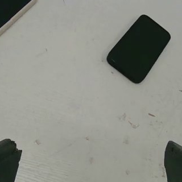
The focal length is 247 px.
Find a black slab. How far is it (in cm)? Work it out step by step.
Location: (139, 48)
Endpoints: (123, 35), (156, 61)
Size in the image = √((156 − 123)² + (61 − 35)²) = 42 px
Physical size ≈ 7.6 cm
Distance from the camera = focal length × physical size / size in the image = 247 × 7.6 / 42 = 44.7 cm
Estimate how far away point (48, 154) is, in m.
0.334
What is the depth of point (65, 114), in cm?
36.4
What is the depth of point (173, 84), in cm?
45.6
